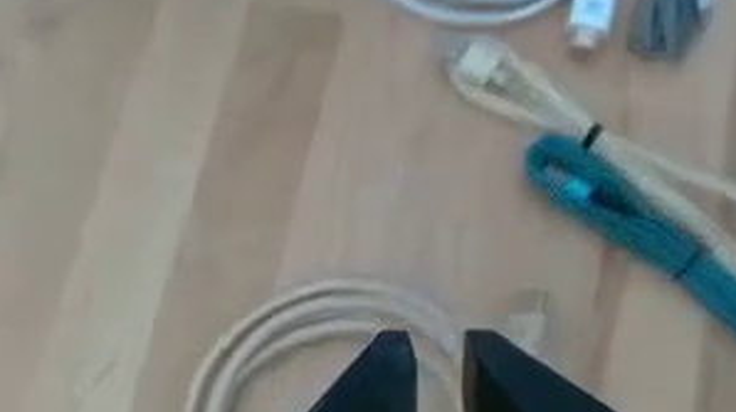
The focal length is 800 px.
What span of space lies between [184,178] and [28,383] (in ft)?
0.376

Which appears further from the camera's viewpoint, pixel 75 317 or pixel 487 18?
pixel 487 18

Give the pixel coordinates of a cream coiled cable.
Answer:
(275, 383)

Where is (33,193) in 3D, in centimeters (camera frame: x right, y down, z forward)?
(-15.9, -0.6, 37.7)

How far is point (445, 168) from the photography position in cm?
37.0

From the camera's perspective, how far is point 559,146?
360 millimetres

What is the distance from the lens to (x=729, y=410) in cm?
33.1

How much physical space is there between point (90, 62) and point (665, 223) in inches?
11.15

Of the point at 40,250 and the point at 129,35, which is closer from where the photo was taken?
the point at 40,250

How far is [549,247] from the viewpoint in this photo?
1.169ft

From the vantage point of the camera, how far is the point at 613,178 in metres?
0.352

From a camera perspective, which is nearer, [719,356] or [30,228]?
[719,356]

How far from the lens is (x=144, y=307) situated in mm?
357

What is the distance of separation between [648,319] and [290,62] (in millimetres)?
204

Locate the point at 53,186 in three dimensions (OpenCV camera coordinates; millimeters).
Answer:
(-150, -9, 378)

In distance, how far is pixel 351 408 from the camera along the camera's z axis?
0.080 metres

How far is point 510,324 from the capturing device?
33.7 cm

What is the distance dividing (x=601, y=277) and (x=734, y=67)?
0.123 m
